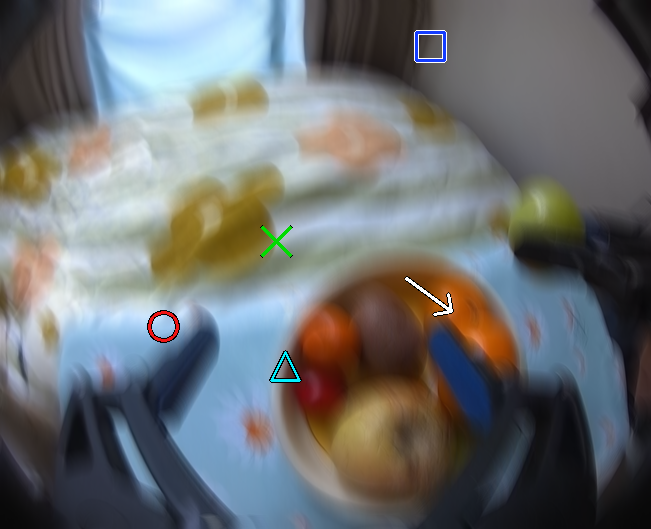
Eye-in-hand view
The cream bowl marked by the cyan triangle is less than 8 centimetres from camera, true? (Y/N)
N
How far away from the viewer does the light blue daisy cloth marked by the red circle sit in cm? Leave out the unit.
17.2
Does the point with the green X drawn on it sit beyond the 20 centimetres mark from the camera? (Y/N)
Y
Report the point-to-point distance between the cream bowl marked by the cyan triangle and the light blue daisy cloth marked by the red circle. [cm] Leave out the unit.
11.6
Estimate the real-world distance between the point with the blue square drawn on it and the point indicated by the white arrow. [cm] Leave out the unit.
126.2
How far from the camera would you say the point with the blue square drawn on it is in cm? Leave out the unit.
81.1
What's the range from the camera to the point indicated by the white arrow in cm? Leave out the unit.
15.2
